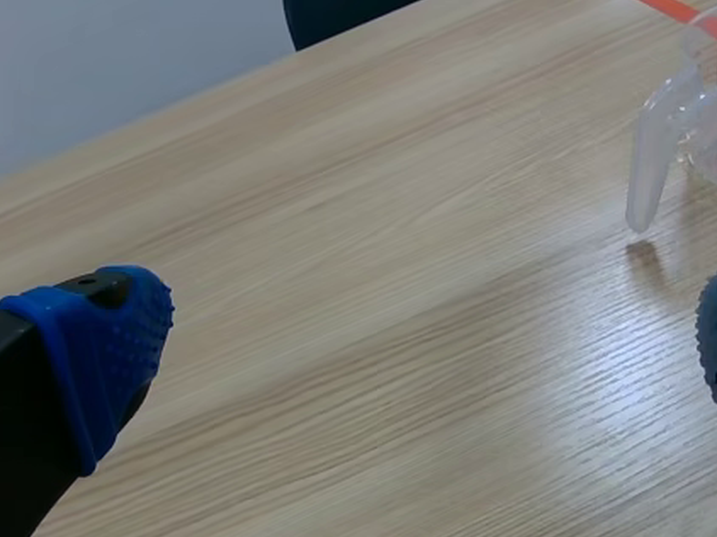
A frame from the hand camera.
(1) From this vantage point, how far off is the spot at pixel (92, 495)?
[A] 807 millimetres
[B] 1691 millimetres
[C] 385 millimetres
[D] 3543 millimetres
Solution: C
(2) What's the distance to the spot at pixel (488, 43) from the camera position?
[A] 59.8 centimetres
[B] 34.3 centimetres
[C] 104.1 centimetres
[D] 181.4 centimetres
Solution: A
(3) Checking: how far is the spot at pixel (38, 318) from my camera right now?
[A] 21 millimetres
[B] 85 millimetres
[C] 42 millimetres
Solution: B
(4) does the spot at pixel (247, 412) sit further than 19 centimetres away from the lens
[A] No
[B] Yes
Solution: B
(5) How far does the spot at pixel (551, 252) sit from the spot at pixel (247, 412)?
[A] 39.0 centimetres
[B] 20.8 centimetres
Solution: B
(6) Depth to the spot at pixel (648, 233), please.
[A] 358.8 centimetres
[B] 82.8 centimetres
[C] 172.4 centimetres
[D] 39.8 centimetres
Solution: D
